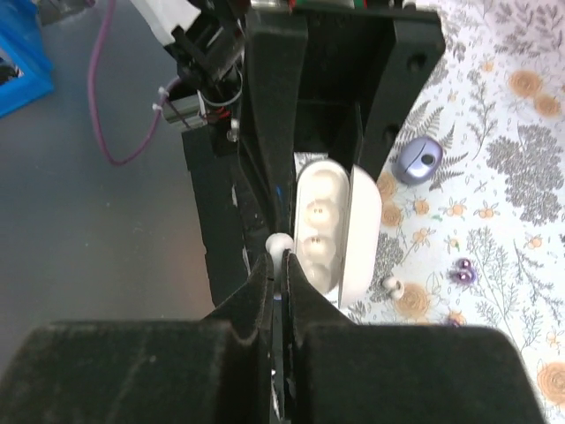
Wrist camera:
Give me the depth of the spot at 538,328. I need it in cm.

That's 38.5 cm.

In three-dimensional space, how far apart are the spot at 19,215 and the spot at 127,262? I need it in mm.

They're about 203 mm apart.

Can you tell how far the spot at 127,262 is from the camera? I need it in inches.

The spot at 127,262 sits about 18.9 in away.

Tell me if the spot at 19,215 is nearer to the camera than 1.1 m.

Yes.

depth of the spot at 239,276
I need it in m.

Estimated at 0.452 m.

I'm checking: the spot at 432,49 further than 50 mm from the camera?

Yes.

